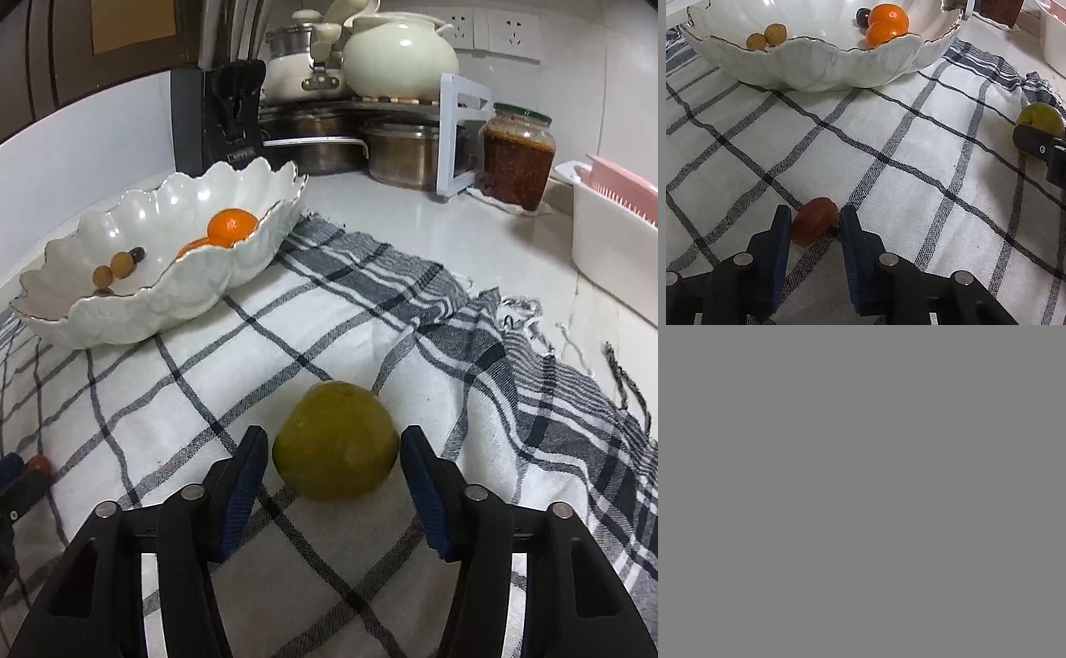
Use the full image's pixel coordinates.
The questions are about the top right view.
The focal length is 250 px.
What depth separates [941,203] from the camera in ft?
0.498

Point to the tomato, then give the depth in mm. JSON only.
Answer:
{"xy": [814, 225], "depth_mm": 122}

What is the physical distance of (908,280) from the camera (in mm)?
68

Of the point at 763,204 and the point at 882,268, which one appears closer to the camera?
the point at 882,268

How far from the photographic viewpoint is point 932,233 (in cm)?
13.8

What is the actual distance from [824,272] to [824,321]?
0.026 meters

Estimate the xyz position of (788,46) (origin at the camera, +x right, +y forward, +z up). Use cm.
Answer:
(-4.1, 12.2, 6.4)

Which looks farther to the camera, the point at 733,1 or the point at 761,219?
the point at 733,1

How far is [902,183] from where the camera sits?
0.157 meters

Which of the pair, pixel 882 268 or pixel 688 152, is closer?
pixel 882 268

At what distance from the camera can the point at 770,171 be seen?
0.151 m

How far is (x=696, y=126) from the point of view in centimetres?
16.6

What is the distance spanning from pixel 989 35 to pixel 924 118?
0.323 metres

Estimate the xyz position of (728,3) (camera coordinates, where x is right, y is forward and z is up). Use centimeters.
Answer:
(-15.9, 22.8, 19.7)

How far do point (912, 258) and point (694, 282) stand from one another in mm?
106

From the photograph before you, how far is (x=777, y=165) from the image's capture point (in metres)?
0.154

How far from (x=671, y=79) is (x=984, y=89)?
348 millimetres

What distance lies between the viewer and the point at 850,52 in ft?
0.450
